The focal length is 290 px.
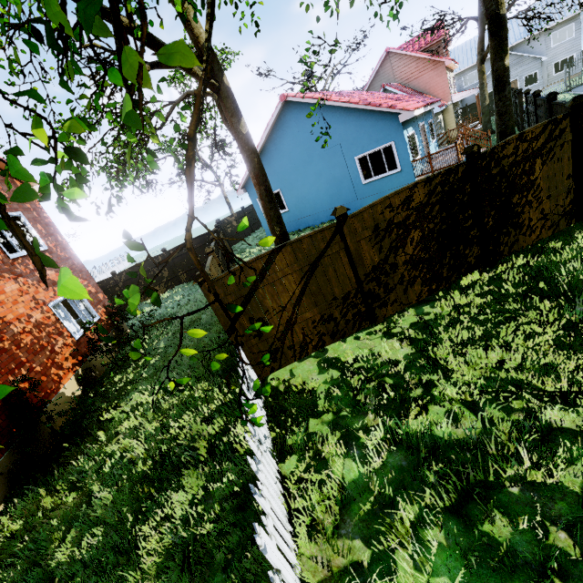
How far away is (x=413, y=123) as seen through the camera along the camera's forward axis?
15219 millimetres

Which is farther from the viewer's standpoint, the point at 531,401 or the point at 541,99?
the point at 541,99

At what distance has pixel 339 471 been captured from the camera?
3.69 meters

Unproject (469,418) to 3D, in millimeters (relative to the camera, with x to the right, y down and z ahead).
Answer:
(2222, 1585, 3637)

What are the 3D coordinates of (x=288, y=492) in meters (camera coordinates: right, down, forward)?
(-0.04, 2.56, 3.71)

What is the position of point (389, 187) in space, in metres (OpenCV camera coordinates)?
(5.00, -5.33, 14.88)

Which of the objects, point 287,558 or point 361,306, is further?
point 361,306

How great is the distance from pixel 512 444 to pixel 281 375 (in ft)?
12.5

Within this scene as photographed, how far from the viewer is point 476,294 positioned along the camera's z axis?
5793 millimetres

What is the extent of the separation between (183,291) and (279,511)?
14.2 m

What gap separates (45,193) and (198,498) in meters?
4.22

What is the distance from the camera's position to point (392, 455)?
3607 mm

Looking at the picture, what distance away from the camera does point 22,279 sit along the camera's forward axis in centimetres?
866

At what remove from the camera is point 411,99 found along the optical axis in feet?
53.9

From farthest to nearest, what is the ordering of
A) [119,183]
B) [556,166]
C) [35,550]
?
[119,183] → [556,166] → [35,550]

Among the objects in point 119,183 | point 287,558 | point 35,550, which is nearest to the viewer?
point 287,558

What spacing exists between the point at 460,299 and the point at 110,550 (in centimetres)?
724

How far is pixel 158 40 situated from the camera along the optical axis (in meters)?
6.16

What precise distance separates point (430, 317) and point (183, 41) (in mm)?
5762

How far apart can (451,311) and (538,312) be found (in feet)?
4.74

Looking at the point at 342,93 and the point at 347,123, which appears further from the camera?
the point at 342,93

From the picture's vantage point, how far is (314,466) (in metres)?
3.88

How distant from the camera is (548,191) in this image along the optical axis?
6.27m
